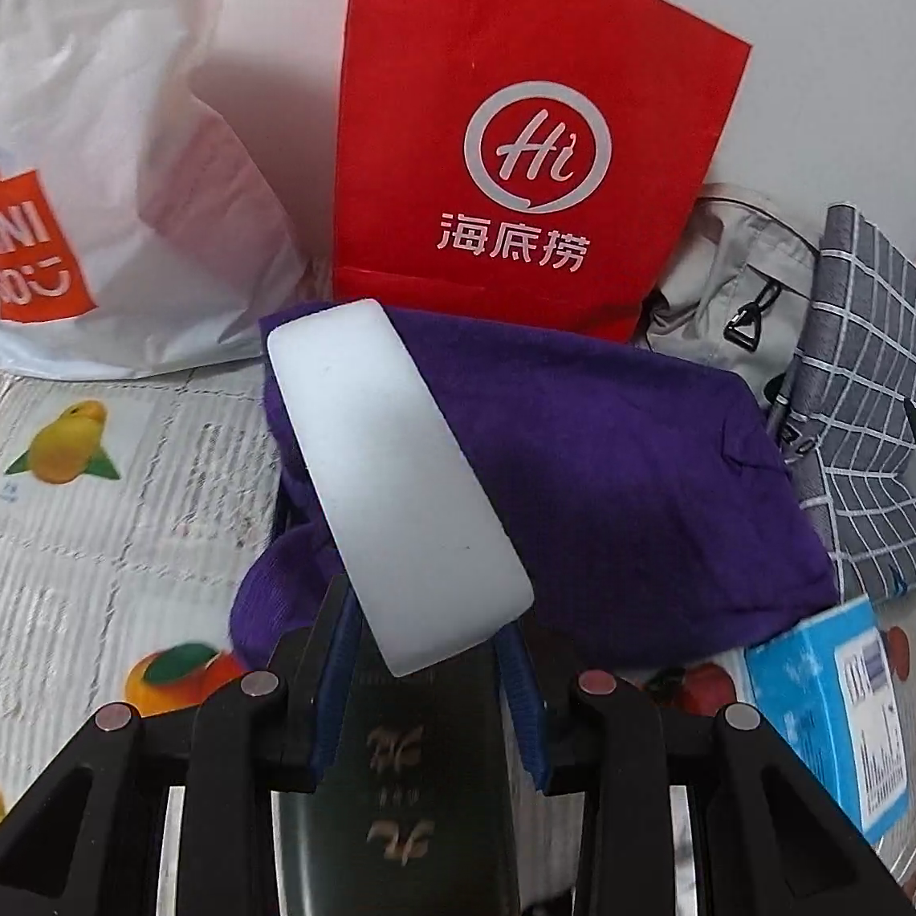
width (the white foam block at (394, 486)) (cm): 3
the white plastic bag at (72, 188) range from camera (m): 0.15
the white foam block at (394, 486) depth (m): 0.10
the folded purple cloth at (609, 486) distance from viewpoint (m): 0.30
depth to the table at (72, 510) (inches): 9
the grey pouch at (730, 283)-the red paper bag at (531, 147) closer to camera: red paper bag
